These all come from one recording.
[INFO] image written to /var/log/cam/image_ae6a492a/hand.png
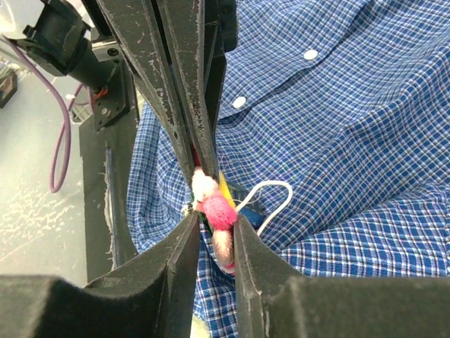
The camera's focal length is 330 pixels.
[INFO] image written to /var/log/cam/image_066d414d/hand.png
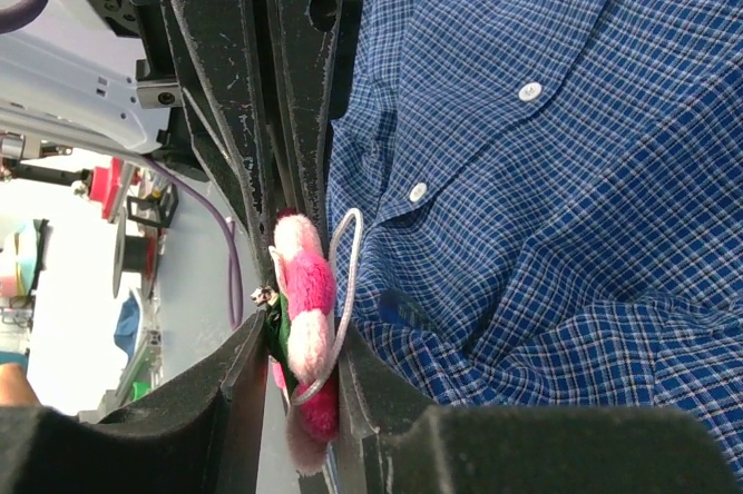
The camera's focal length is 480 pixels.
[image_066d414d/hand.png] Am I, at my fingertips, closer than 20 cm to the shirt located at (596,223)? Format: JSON {"value": true}
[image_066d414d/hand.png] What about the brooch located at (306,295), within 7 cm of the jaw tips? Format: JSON {"value": true}
